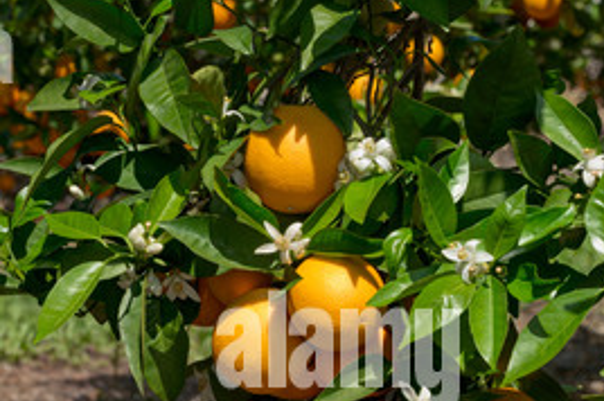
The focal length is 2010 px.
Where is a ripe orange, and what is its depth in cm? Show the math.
Location: (260, 348)
Edge pixels: (233, 303), (291, 399)
Apparent size = √((291 − 233)² + (399 − 303)²) = 112 px
Physical size ≈ 8.0 cm
Depth = focal length × physical size ÷ apparent size = 2010 × 8.0 ÷ 112 = 143.6 cm
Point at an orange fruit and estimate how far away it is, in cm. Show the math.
Location: (294, 158)
Edge pixels: (273, 208), (318, 109)
Apparent size = √((318 − 273)² + (208 − 109)²) = 109 px
Physical size ≈ 7.9 cm
Depth = focal length × physical size ÷ apparent size = 2010 × 7.9 ÷ 109 = 145.7 cm
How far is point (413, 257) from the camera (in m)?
1.42
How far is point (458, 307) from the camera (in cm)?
134.3
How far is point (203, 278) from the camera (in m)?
1.51
